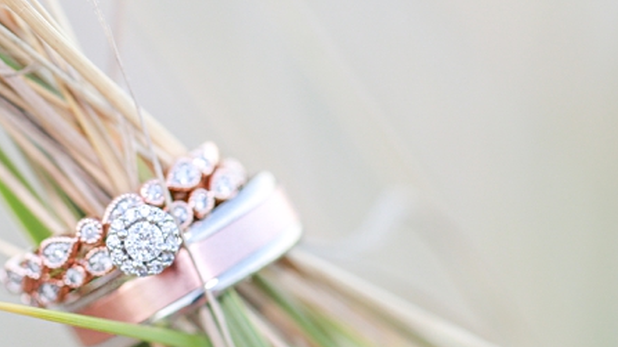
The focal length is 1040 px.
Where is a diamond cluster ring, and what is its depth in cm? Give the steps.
Location: (127, 231)
Edges: (15, 295), (244, 169)
Span in the image = sqrt((244 - 15)^2 + (295 - 169)^2) = 261 px
Actual span ≈ 2.0 cm
Distance = focal length * actual span / span in the image = 1040 * 2.0 / 261 = 8.0 cm
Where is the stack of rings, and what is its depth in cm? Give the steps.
Location: (155, 244)
Edges: (20, 296), (288, 199)
Span in the image = sqrt((288 - 20)^2 + (296 - 199)^2) = 285 px
Actual span ≈ 2.2 cm
Distance = focal length * actual span / span in the image = 1040 * 2.2 / 285 = 8.0 cm
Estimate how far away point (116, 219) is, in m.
0.078
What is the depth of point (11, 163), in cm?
8.2
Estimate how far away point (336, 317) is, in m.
0.088
